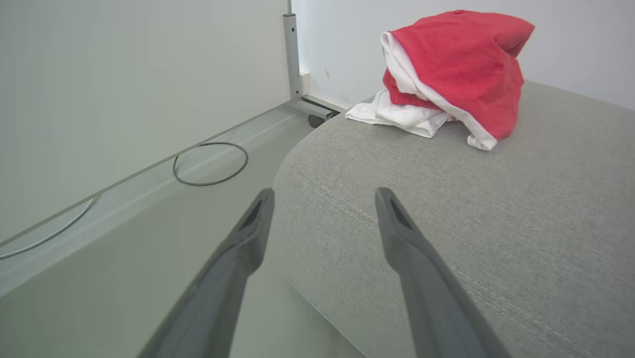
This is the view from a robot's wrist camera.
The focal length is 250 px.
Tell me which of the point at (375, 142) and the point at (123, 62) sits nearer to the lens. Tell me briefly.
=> The point at (375, 142).
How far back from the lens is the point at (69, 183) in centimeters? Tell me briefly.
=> About 52.9 cm.
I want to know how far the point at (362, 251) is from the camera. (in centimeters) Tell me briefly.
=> Close to 24.5 cm.
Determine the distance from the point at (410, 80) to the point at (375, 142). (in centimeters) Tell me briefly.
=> Around 8.0 cm, point to point.
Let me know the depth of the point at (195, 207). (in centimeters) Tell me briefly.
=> Depth: 64.6 cm.
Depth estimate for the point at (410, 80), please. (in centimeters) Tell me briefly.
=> It's about 28.8 cm away.
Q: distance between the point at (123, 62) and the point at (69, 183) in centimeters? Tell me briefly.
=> Best guess: 28.6 cm.
